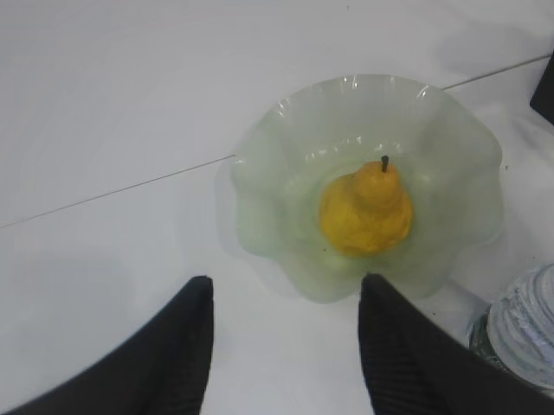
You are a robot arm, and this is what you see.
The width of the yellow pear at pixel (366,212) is 71 mm.
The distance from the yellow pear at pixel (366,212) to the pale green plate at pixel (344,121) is 129 mm.
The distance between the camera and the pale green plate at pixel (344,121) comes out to 414 mm.
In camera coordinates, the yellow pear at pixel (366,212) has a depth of 316 mm.
